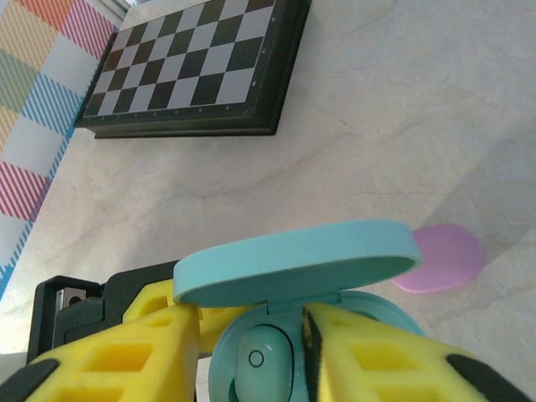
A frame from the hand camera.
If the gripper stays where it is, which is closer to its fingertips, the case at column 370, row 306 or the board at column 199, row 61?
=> The case
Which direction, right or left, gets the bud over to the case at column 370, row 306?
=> Right
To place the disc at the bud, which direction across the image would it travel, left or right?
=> Left
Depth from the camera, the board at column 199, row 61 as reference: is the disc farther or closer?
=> Closer
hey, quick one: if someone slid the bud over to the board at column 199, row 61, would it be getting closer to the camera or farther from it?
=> Farther
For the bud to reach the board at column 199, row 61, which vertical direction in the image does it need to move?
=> Up
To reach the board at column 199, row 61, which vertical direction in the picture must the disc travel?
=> Up
